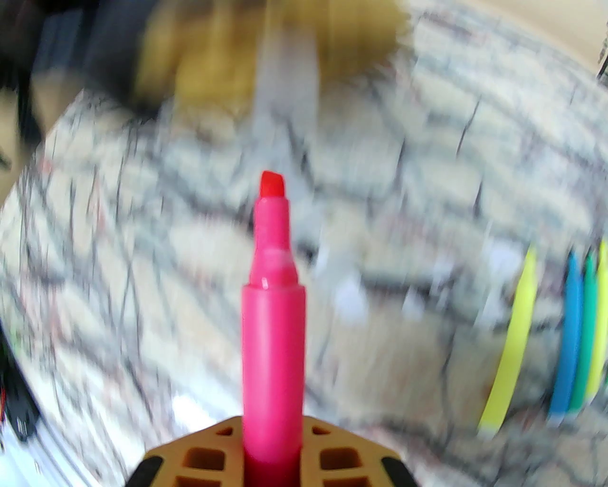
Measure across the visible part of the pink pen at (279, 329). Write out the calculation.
Physical size ≈ 1.3 cm
Opposite edges: (242, 329), (305, 329)
Size in the image = 305 − 242 = 63 px
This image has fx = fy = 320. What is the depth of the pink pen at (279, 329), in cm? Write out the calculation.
Distance from the camera = focal length × physical size ÷ size in the image = 320 × 1.3 ÷ 63 = 6.6 cm
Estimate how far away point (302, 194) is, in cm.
22.3
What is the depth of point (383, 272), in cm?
18.9
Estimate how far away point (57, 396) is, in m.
0.220
